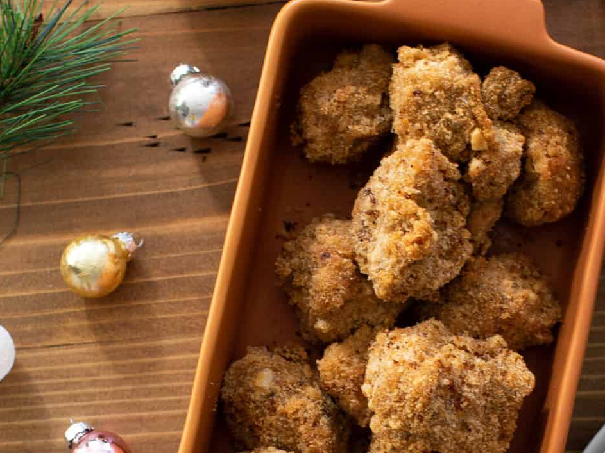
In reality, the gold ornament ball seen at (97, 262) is 2.8 cm wide.
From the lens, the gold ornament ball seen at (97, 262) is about 60.9 cm away.
